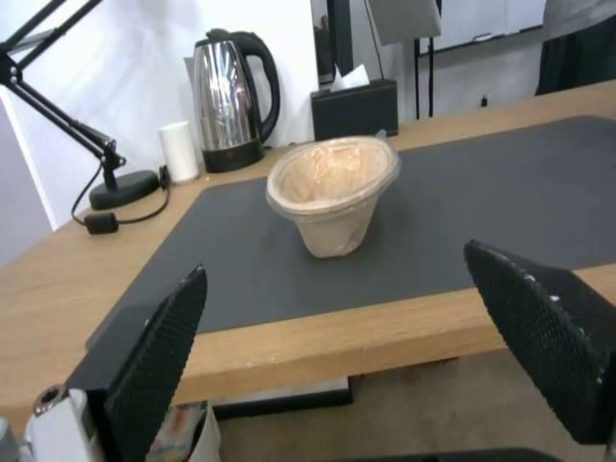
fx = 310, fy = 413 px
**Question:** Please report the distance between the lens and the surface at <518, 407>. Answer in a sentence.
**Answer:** Relative to the camera, the surface at <518, 407> sits at a depth of 115.6 cm.

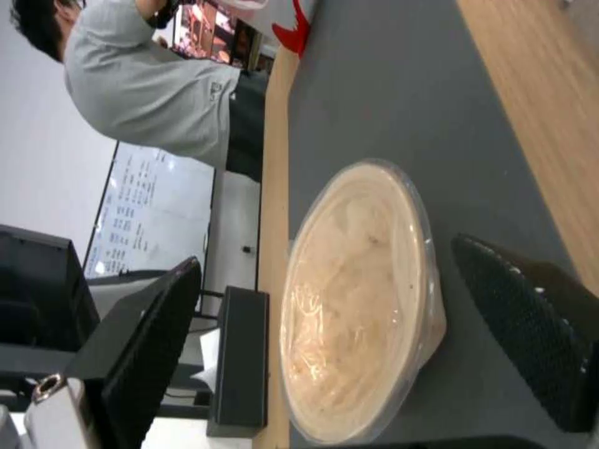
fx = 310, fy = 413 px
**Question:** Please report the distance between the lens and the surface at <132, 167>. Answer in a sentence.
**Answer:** Relative to the camera, the surface at <132, 167> sits at a depth of 331.4 cm.

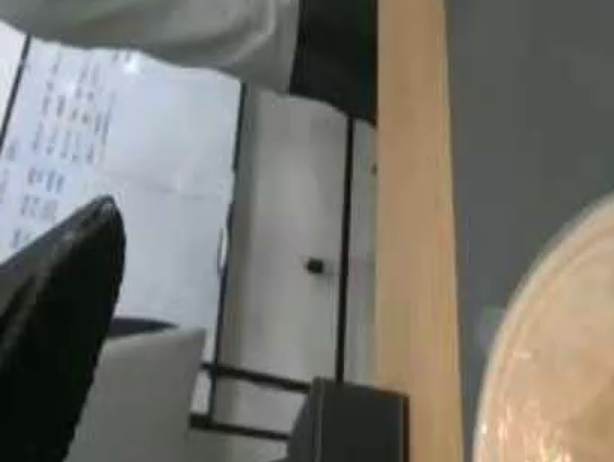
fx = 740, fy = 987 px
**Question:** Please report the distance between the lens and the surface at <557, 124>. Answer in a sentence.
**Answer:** Relative to the camera, the surface at <557, 124> sits at a depth of 49.8 cm.

